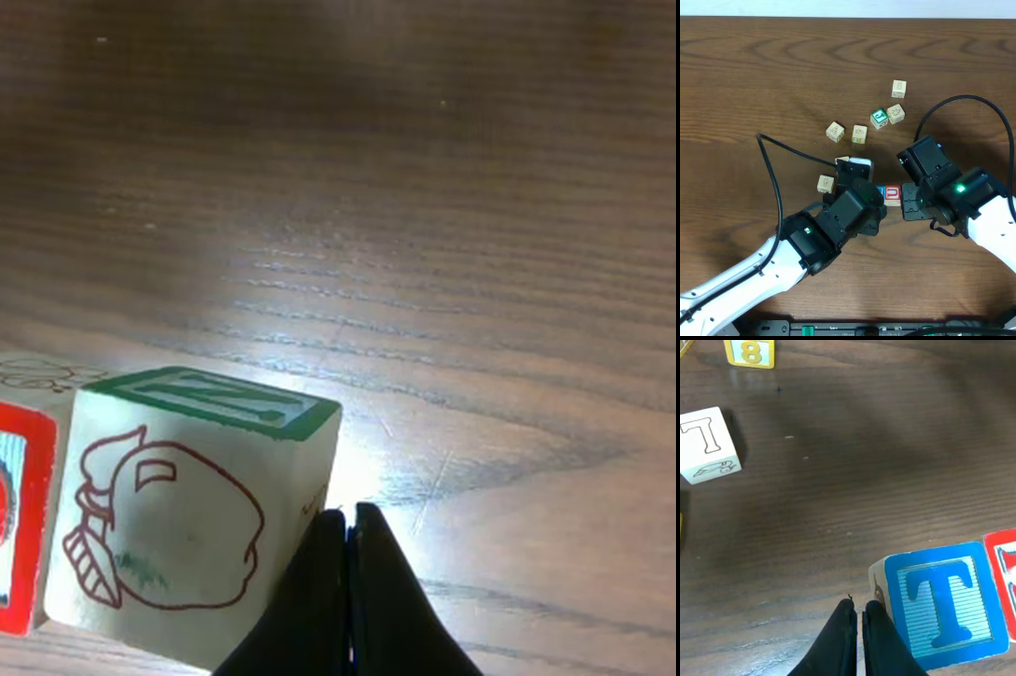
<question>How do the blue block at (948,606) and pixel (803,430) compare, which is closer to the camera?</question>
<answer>The blue block at (948,606)</answer>
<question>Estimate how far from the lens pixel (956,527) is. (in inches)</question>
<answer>Approximately 8.7 inches</answer>
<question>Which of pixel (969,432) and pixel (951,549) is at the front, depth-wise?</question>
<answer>Pixel (951,549)</answer>
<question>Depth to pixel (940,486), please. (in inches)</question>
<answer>Approximately 8.8 inches</answer>
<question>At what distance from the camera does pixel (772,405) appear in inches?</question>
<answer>Approximately 8.1 inches</answer>
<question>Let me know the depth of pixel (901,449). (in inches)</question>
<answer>Approximately 8.7 inches</answer>
